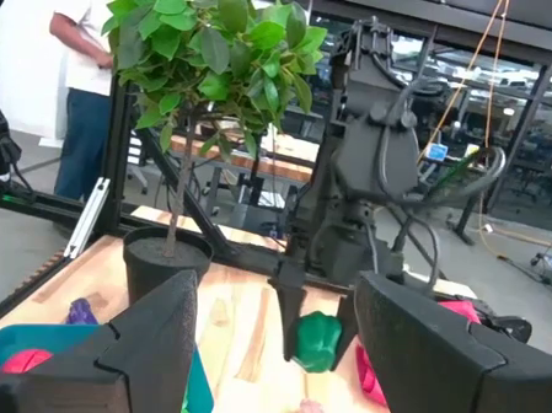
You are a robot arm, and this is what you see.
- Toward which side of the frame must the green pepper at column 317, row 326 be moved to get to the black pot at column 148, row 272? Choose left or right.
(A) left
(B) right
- (A) left
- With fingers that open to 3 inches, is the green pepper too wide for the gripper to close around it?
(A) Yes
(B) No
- (B) No
